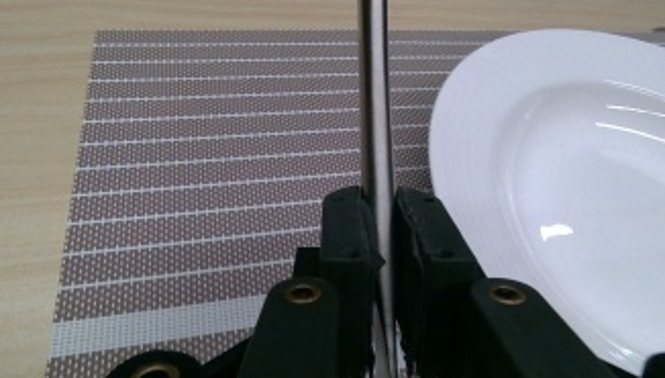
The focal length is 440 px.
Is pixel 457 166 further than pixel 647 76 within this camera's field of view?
No

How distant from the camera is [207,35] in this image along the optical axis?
0.778 feet

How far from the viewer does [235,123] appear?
0.204 metres

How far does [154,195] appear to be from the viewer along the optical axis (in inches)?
6.95

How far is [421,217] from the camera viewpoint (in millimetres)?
90

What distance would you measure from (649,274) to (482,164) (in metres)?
0.087

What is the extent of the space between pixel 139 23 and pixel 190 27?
0.026 meters

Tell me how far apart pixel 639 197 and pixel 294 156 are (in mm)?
161

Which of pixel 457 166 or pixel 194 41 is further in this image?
pixel 194 41

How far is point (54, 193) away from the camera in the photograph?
17.1cm

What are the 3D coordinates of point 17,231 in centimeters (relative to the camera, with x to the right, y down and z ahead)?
(-11.3, 1.6, 16.0)

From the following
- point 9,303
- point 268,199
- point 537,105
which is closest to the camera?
point 9,303

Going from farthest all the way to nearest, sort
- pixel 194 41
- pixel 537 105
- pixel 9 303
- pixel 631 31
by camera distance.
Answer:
pixel 631 31 → pixel 194 41 → pixel 537 105 → pixel 9 303

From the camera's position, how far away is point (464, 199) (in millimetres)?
155

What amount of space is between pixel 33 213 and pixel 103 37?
10.3 cm

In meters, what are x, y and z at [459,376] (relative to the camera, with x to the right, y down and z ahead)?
(0.024, 0.035, 0.080)

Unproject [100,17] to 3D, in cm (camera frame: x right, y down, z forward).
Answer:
(-12.0, -8.8, 23.4)

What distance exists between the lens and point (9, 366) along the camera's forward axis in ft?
0.442

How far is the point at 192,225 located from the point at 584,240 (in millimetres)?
161

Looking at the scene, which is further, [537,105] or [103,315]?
[537,105]

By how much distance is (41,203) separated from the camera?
0.168m

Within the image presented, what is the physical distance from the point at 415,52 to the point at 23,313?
0.219m

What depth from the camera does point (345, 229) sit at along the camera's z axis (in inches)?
3.35
